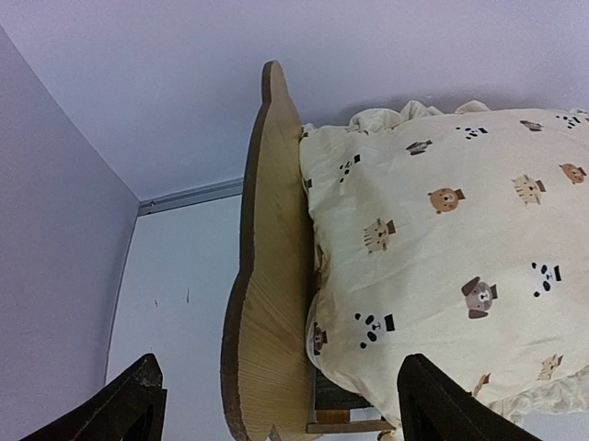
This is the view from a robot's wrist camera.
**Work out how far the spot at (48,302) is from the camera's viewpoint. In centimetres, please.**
about 38.1 centimetres

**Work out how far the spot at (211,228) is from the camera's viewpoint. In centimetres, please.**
about 54.3 centimetres

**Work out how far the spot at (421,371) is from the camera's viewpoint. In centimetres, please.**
about 8.1 centimetres

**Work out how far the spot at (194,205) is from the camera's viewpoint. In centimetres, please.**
about 60.0 centimetres

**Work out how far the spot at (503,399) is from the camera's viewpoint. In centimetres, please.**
about 18.0 centimetres

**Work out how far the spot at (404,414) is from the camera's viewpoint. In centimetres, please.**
about 8.7 centimetres

